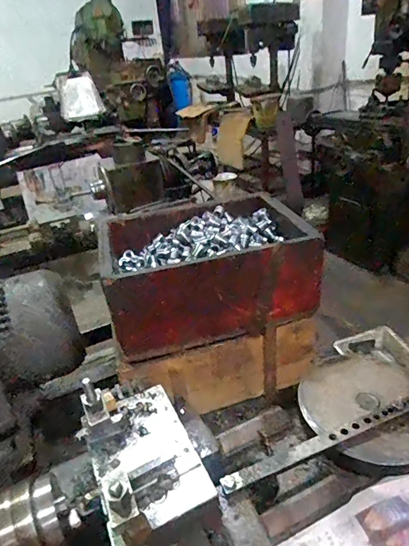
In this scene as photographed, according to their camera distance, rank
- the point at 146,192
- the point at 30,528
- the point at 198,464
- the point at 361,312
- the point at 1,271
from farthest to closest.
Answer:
the point at 361,312, the point at 146,192, the point at 1,271, the point at 198,464, the point at 30,528

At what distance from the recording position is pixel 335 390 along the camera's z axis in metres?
0.583

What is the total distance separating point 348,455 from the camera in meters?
0.493

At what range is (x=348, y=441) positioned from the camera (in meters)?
0.497

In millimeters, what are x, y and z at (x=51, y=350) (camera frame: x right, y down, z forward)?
(-248, 125, 646)

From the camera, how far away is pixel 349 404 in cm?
55.8

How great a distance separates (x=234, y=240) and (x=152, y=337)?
21.5cm

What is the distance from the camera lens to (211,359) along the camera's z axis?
27.09 inches

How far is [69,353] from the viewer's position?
665mm

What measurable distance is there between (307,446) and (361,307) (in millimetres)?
1551

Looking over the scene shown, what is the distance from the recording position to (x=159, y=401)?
529 millimetres

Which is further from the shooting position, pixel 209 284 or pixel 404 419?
pixel 209 284

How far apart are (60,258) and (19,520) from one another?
100.4cm

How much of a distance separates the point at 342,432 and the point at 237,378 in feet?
0.787

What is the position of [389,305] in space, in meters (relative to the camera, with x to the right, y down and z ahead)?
(0.880, 0.153, 1.900)

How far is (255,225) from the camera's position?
751mm

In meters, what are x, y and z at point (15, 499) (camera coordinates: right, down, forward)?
(-0.178, 0.214, 0.377)

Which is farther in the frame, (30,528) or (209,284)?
(209,284)

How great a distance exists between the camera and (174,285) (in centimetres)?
60.6

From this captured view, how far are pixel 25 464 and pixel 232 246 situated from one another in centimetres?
47.4

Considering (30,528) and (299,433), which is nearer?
(30,528)

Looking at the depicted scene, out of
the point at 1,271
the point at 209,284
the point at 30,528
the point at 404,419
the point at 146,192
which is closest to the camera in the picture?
the point at 30,528

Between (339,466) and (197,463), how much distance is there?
201mm
